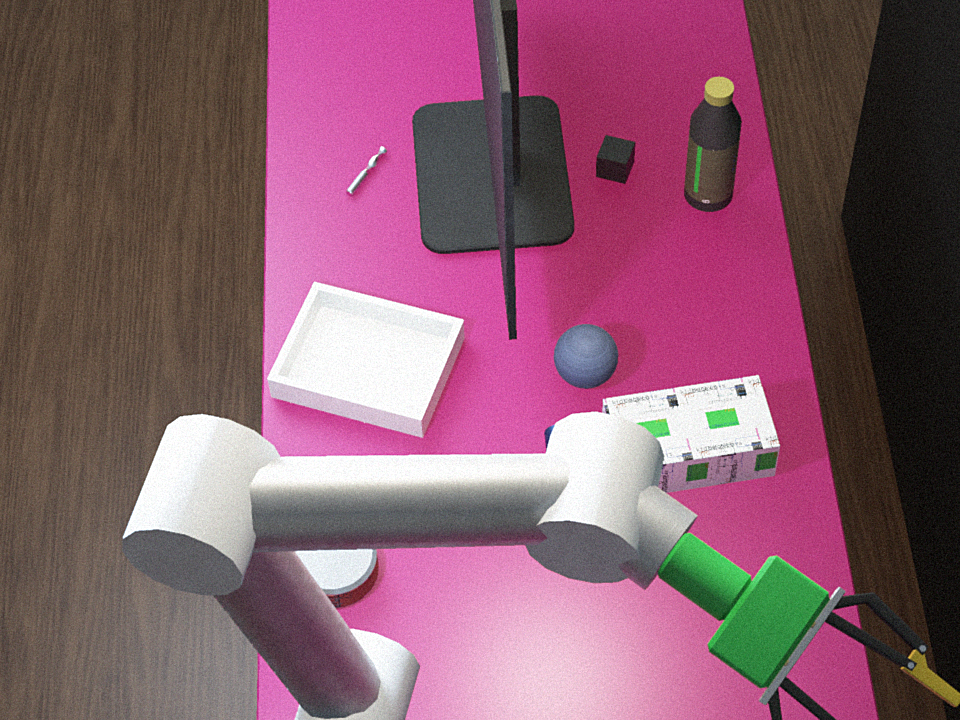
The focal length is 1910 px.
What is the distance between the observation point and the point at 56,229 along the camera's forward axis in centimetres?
302.2

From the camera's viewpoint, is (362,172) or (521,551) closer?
(521,551)

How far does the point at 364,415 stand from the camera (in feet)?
6.423

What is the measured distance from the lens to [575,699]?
5.843ft

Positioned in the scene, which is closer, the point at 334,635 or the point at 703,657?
the point at 334,635

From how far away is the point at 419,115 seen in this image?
220.1 cm

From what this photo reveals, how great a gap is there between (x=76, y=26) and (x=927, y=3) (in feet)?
5.093

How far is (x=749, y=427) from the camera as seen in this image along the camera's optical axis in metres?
1.883

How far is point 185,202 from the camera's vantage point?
304.6 cm

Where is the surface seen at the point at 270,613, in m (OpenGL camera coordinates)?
(-0.155, -0.187, -1.411)

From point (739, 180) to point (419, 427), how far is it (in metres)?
0.488

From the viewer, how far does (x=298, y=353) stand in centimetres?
201.7

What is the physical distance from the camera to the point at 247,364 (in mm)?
2858

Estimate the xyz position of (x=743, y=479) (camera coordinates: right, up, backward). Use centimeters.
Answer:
(26.4, -11.9, -191.1)

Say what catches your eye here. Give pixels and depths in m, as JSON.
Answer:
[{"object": "cube", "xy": [615, 159], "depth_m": 2.120}, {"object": "monitor", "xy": [467, 168], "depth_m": 2.152}]

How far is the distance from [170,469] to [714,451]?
69.7cm

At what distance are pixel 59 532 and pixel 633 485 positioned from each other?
1.482 meters

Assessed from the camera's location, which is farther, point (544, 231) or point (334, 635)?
point (544, 231)
